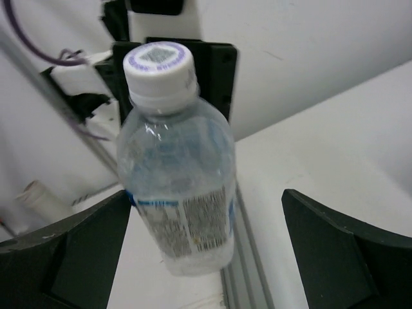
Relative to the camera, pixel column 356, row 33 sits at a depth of 0.781 m.
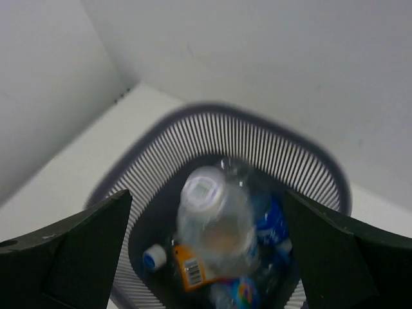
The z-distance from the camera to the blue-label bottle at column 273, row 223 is 0.398 m.
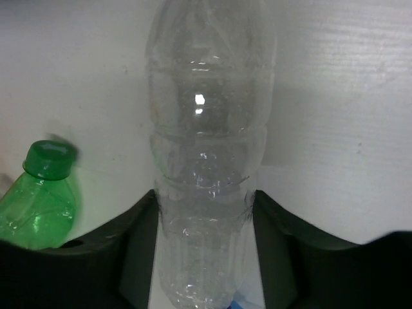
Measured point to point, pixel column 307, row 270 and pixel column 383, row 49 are 0.122 m apart.
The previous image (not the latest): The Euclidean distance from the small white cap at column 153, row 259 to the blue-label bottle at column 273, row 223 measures 0.190 m.
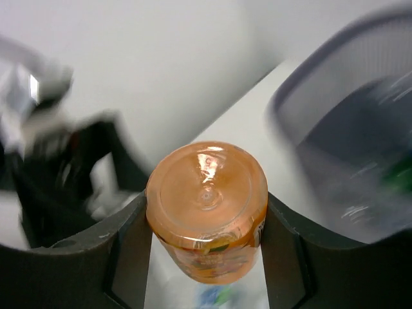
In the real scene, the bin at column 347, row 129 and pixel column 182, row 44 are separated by 0.553 m, point to point.
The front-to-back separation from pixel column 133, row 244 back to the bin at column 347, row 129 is 0.328 m.
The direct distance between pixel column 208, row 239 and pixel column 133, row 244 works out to 0.030 m.
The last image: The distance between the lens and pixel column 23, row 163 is 0.196 m.
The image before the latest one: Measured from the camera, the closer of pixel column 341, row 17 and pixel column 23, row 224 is pixel column 341, row 17.
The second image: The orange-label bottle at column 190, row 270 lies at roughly 0.341 m from the camera.
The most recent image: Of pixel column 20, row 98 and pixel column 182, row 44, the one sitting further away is pixel column 182, row 44.
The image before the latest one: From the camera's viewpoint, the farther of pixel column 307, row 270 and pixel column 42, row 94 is pixel column 42, row 94.
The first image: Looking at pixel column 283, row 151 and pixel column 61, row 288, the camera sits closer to pixel column 61, row 288.
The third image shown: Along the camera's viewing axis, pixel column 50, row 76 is 0.187 m out.
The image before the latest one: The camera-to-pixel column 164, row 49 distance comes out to 0.143 m.
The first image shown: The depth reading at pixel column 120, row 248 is 0.130 m.
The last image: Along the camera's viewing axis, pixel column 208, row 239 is 0.104 m out.
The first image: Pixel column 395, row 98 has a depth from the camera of 0.647 m.
